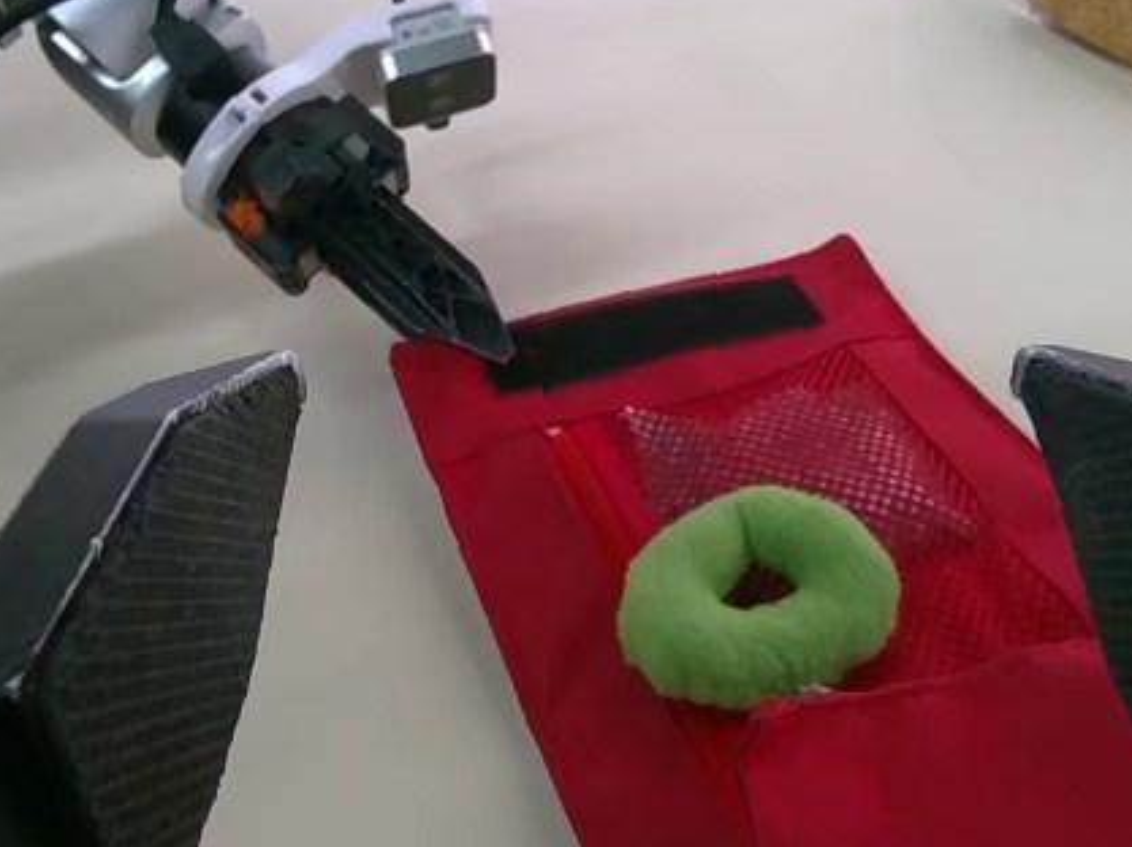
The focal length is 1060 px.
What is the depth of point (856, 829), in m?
0.222
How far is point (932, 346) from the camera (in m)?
0.372
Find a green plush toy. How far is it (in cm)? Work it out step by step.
Location: (709, 652)
Endpoints: (619, 635), (888, 558)
Size in pixels = √((888 − 619)² + (635 − 558)²) = 280 px
Actual size ≈ 7.4 cm
Depth = focal length × actual size ÷ size in pixels = 1060 × 7.4 ÷ 280 = 28.0 cm
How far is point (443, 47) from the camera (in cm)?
36.5
